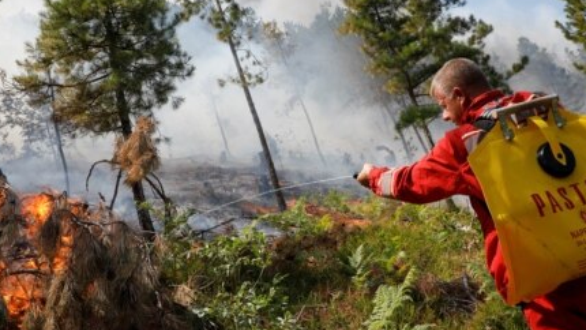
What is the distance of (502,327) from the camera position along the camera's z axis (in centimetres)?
387

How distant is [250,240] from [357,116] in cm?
6491

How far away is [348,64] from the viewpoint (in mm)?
64043

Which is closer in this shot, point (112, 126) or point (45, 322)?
point (45, 322)

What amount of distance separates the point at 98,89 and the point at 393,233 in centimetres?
1033

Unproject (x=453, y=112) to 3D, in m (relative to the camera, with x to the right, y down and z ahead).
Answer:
(0.91, -0.30, 2.63)

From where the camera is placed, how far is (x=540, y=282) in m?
1.99

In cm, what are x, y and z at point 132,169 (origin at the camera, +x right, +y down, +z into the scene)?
(-187, 6, 549)

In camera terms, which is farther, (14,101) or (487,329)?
(14,101)

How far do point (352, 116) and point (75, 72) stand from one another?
57.3 m

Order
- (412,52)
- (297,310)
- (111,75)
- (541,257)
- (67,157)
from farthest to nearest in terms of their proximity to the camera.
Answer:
1. (67,157)
2. (412,52)
3. (111,75)
4. (297,310)
5. (541,257)

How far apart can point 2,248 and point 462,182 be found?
10.00ft

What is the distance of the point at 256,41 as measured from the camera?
185ft

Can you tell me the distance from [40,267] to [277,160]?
56294mm

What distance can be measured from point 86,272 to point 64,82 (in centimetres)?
1305

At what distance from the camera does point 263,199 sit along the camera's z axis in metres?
30.1

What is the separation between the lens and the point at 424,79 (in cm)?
2029

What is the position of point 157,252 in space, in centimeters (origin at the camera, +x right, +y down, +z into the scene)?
(-128, 83, 442)

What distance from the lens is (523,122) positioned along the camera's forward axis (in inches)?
82.1

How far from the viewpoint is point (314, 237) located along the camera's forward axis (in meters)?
6.94

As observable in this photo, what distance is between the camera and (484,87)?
2615 mm

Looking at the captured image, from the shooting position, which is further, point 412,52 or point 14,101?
point 14,101

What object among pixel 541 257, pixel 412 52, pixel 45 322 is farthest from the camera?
pixel 412 52
